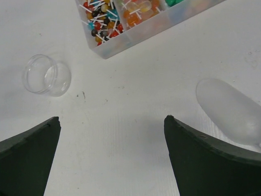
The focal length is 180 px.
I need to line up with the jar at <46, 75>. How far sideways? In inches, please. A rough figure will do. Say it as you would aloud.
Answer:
six inches to the left
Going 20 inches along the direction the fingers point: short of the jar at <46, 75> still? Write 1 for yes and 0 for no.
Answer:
0
